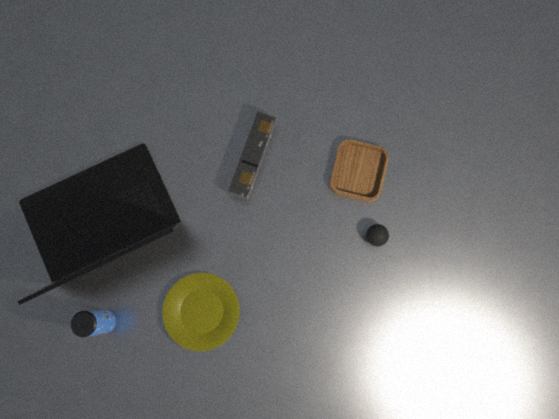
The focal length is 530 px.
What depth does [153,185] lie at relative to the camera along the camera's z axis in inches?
48.52

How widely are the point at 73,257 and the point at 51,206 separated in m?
0.133

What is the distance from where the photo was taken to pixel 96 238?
3.973ft

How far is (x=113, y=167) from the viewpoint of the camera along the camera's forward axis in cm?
124.0

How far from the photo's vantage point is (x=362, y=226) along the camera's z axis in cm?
122.5

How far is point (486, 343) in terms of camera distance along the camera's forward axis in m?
1.178

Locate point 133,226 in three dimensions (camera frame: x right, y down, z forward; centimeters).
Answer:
(-33.8, 3.9, 121.6)

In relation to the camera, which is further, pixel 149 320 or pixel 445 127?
pixel 445 127

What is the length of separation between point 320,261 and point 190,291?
0.303 meters

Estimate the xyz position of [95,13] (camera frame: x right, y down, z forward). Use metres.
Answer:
(-0.462, -0.493, 1.323)

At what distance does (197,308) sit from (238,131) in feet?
1.404

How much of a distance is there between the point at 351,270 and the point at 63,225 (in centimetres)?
67.3

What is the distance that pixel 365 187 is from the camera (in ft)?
4.064

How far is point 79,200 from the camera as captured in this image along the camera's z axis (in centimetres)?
122.7

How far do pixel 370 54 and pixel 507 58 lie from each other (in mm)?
335

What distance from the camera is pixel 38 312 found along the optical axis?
1.194m

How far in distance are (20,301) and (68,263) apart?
209 mm

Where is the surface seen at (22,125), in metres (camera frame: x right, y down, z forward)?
(-0.622, -0.204, 1.272)

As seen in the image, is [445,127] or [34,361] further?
[445,127]

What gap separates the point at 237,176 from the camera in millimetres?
1205
